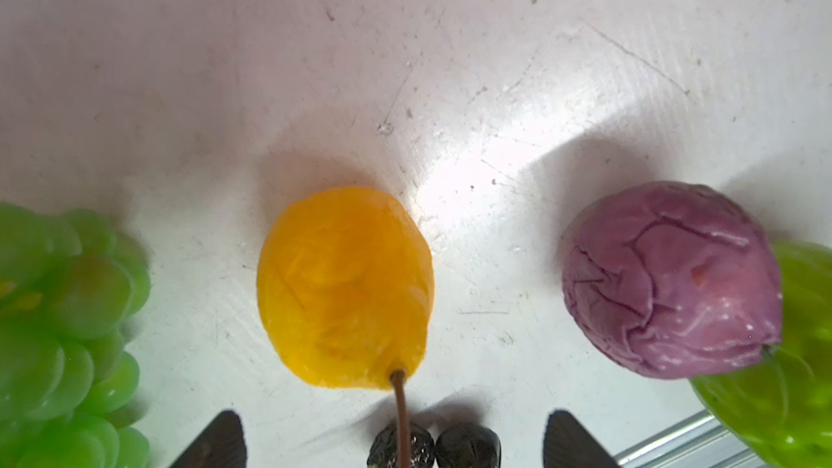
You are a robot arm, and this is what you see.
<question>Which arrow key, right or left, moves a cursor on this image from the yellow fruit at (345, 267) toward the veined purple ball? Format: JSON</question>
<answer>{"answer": "right"}</answer>
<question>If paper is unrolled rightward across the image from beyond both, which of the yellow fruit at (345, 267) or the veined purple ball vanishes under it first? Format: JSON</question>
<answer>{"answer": "the yellow fruit"}</answer>
